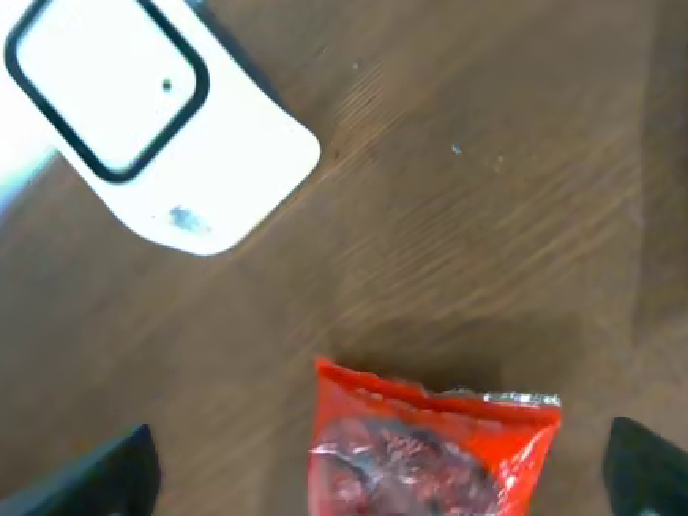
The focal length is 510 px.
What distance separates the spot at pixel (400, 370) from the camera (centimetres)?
24.2 centimetres or so.
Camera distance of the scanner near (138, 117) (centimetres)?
23.6 centimetres.
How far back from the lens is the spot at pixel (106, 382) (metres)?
0.330 metres, roughly.
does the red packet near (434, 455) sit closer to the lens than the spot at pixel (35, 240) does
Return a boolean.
true
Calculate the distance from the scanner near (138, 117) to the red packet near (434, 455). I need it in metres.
My estimate is 0.194 metres.
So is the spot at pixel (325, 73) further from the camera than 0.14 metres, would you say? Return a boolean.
true
